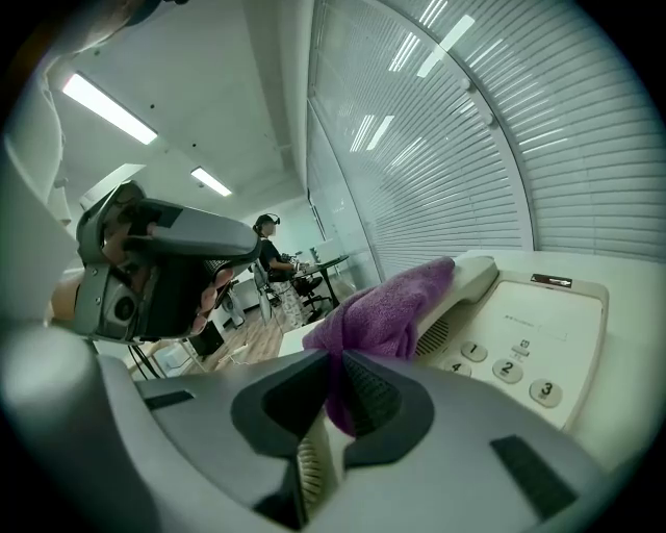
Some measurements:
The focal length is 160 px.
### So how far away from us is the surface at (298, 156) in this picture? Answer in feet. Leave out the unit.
9.6

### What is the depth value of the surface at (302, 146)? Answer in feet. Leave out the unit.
6.6

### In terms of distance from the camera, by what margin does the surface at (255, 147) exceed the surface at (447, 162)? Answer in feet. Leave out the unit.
7.4

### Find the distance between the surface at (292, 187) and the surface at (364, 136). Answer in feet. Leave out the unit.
13.1

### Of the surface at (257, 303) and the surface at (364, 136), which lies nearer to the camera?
surface at (364, 136)

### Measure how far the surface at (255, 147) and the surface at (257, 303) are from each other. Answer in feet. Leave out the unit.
13.3

